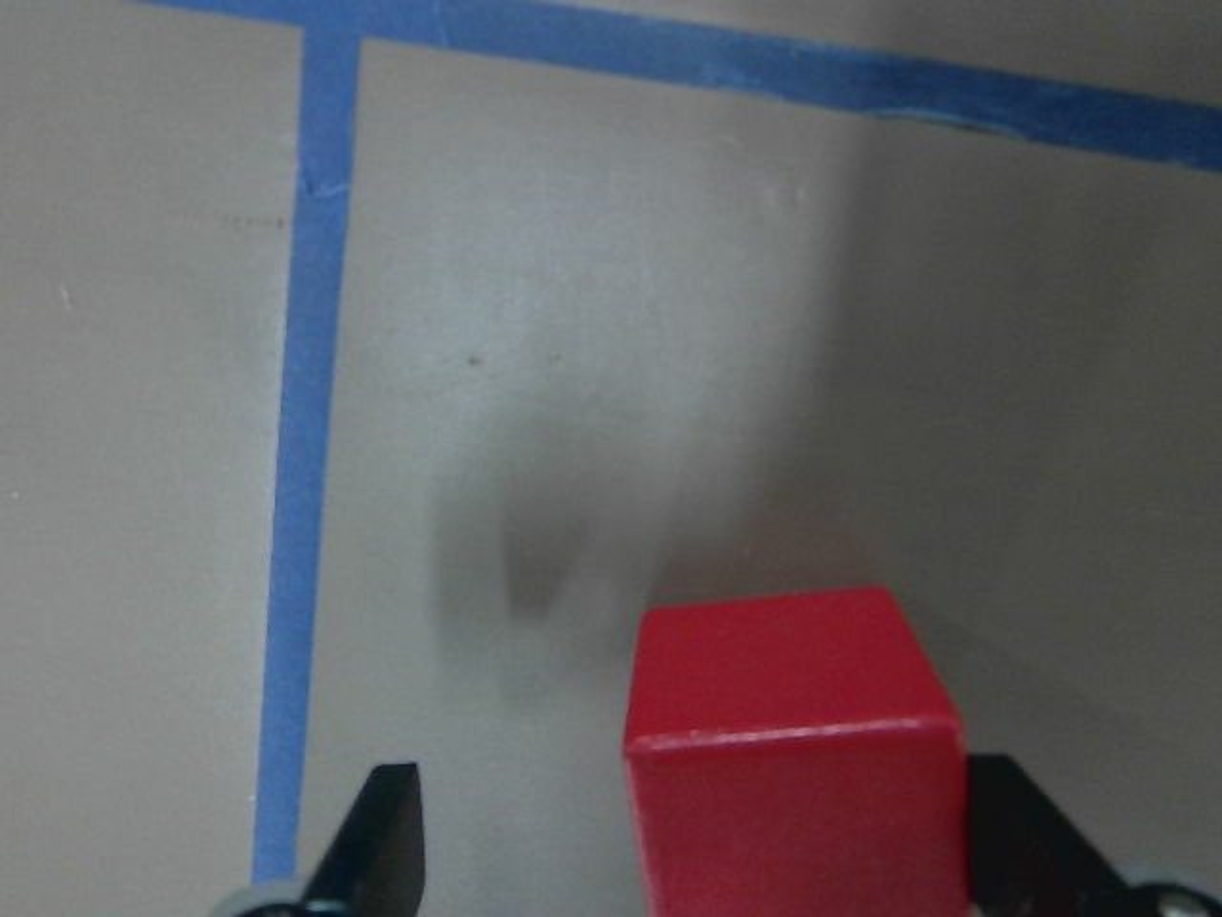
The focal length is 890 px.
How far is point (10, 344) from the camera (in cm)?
17.5
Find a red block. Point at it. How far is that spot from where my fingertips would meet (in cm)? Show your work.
Where the fingertips would meet: pixel (684, 779), depth ≈ 16.0 cm
Red block: pixel (795, 734), depth ≈ 12.7 cm
Ahead = object depth − fingertip depth = 12.7 − 16.0 = -3.3 cm
Right of the fingertips ≈ 1.3 cm
Down from the fingertips ≈ -1.8 cm
Total distance = √(ahead² + right² + down²) = √((-3.3)² + 1.3² + (-1.8)²) = 4.0 cm
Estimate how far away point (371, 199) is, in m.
0.163
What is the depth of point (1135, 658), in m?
0.175
